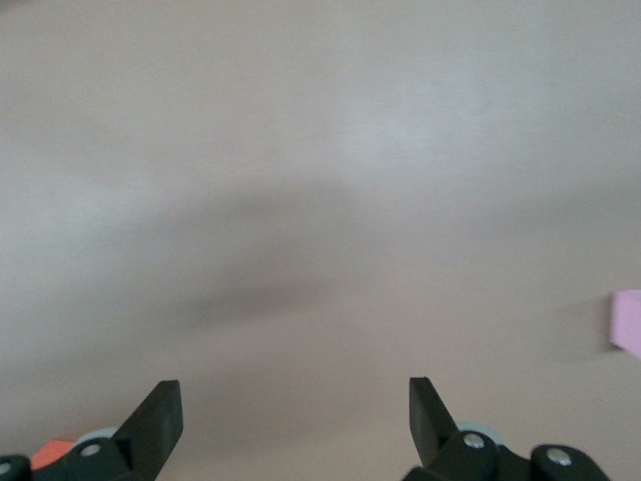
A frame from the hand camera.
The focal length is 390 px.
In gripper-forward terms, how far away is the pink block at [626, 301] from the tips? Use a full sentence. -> Ignoring sideways offset, the pink block at [626, 301] is ahead of the fingertips along the gripper's pointing direction by 24.7 centimeters.
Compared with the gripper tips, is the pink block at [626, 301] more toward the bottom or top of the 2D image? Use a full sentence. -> The pink block at [626, 301] is nearer the top of the 2D image than the gripper tips.
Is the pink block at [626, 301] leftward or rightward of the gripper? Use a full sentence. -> Relative to the end effector, the pink block at [626, 301] falls on the right.
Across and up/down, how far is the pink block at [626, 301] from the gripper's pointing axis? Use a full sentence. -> To center the pink block at [626, 301] on the tool axis, the gripper moves 34.2 centimeters to the right and 3.3 centimeters down.
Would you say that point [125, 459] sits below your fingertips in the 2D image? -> Yes.
